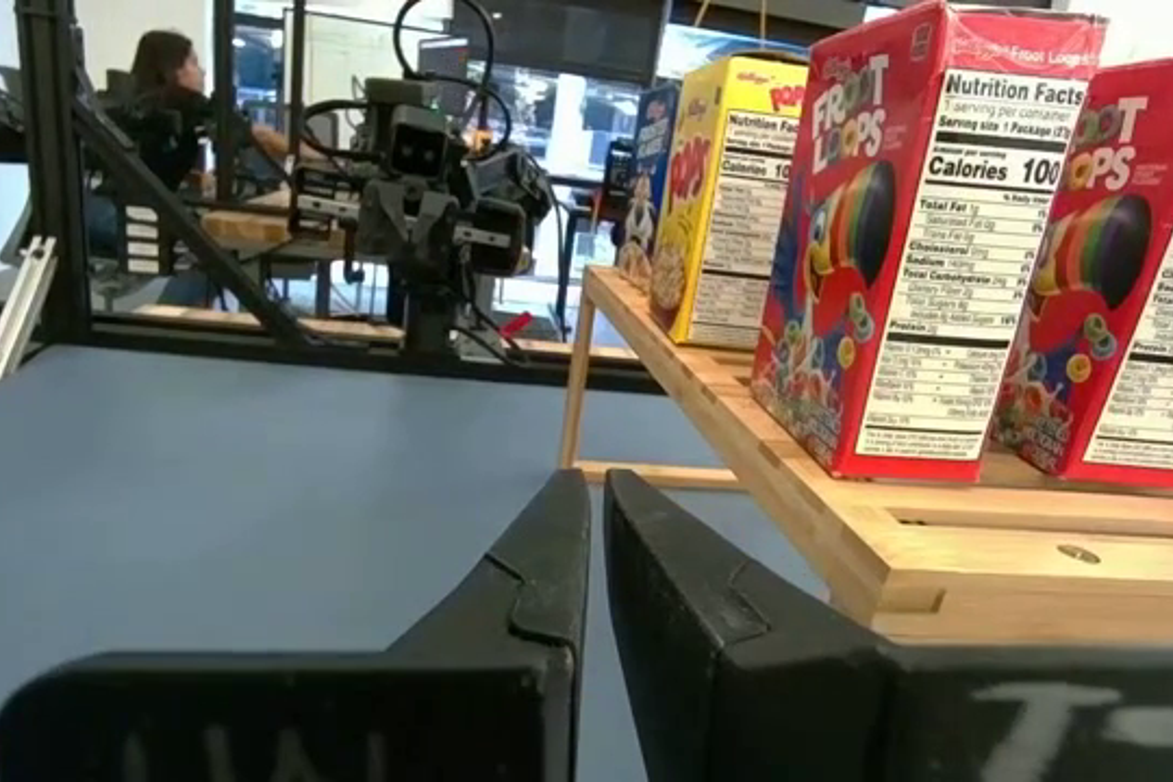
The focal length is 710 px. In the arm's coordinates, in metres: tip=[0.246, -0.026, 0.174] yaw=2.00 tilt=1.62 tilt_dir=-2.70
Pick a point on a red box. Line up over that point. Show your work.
Red box: at (1121, 376)
Spot straight below the gripper: below the image
Gap right in the image ≈ 0.153 m
Gap up in the image ≈ 0.093 m
Image right, in the arm's axes = (cos(yaw), sin(yaw)) = (cos(2.00), sin(2.00)) = (-0.416, 0.909)
Image up, in the arm's axes = (-sin(yaw), cos(yaw)) = (-0.909, -0.416)
Move = gap right × image right + gap up × image up = 0.153 × (-0.416, 0.909) + 0.093 × (-0.909, -0.416) = (-0.148, 0.100) m
Goal = tip + move = (0.246, -0.026) + (-0.148, 0.100) = (0.098, 0.074) m
Distance to move = √((-0.148)² + 0.100²) = 0.179 m
Lined up before the move (within 0.02 m)? 0.179 ≥ 0.02, so no
